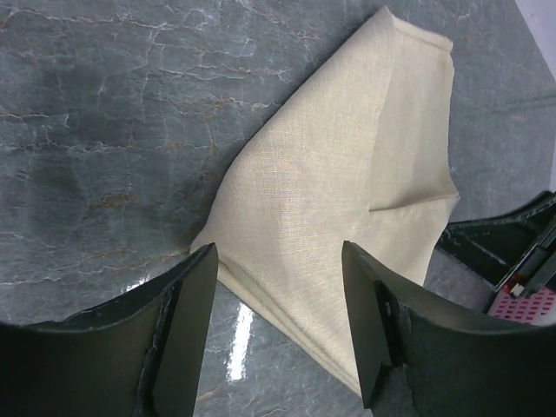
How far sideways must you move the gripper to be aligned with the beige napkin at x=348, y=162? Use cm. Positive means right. 5.4
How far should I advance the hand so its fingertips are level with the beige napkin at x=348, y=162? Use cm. 12.0
